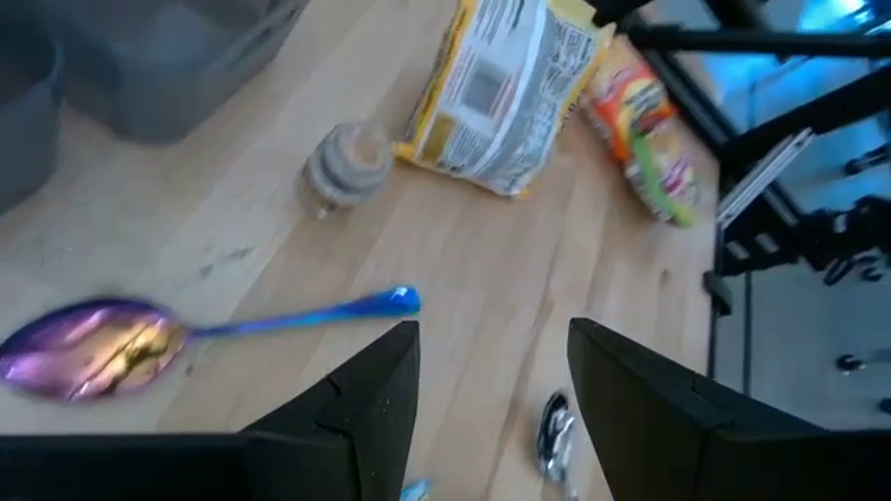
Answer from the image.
[request] Should you shift left or right to be lined up with the metal spoon at (558, 419)?
[reply] Right.
[request] Should you shift left or right to be lined up with the packet at (521, 46)?
[reply] Right.
[request] Determine if the end effector, advanced 10 inches along its pointing direction, would still be short of the metal spoon at (558, 419). Return a boolean.
[reply] False
[request] To center the gripper's aim on the metal spoon at (558, 419), which vertical direction in the camera picture?
[reply] Down.
